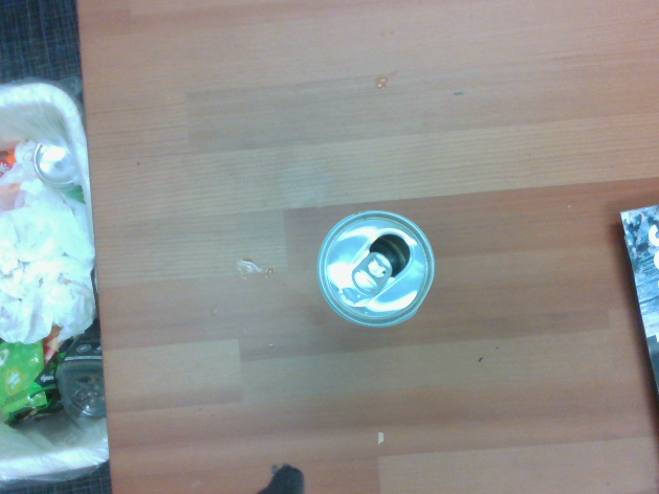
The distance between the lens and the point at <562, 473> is 0.433 m.
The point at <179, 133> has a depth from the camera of 0.446 m.
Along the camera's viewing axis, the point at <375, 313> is 0.296 m out.
